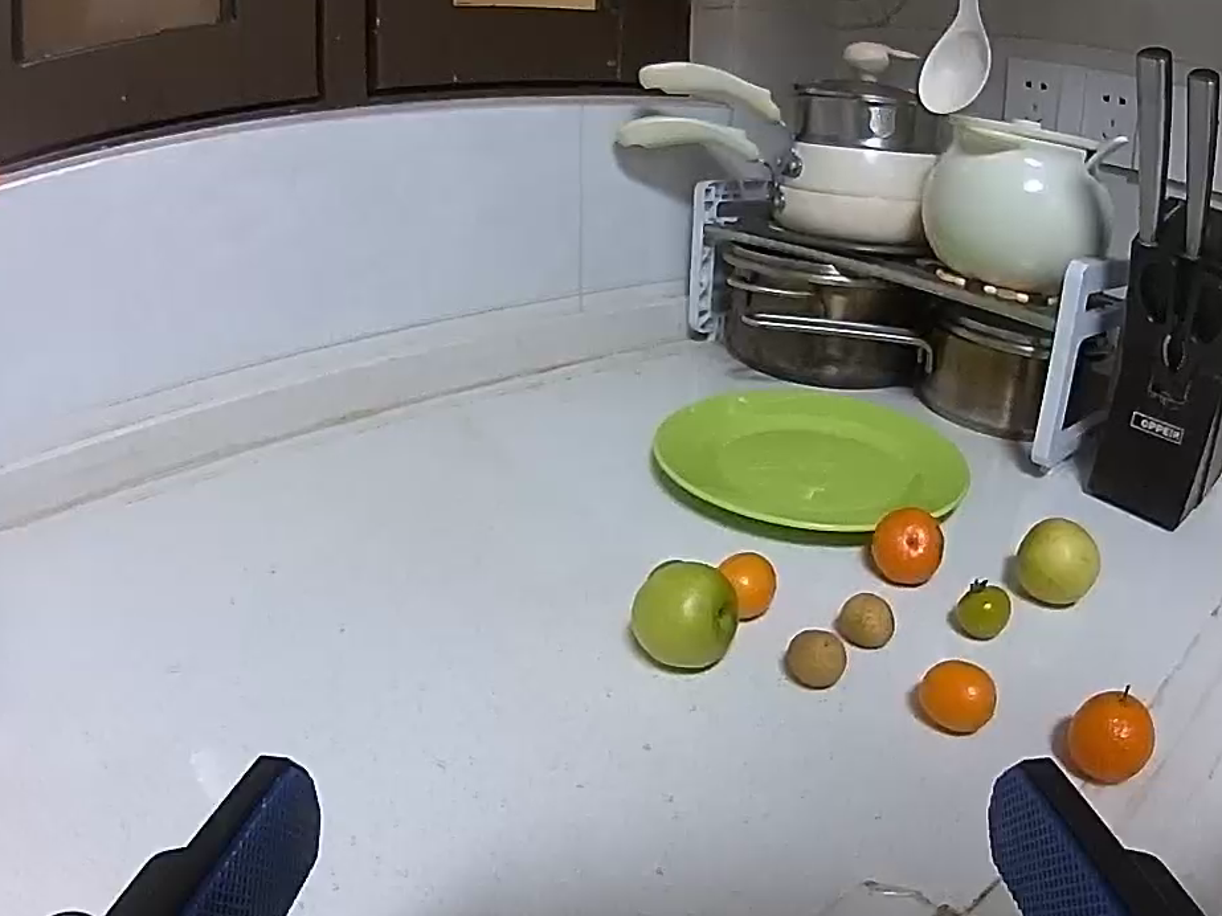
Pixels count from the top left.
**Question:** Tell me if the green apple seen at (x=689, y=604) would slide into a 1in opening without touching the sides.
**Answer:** nope

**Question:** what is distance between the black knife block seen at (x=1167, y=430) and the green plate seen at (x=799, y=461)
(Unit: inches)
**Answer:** 10.9in

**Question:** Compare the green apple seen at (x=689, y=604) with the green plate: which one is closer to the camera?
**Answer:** the green apple

